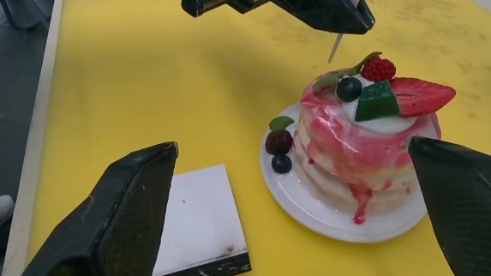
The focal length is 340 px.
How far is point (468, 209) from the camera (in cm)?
7.3
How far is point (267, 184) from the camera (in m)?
0.221
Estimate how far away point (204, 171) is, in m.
0.231
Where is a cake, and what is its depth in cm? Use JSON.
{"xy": [362, 111], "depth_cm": 17.8}
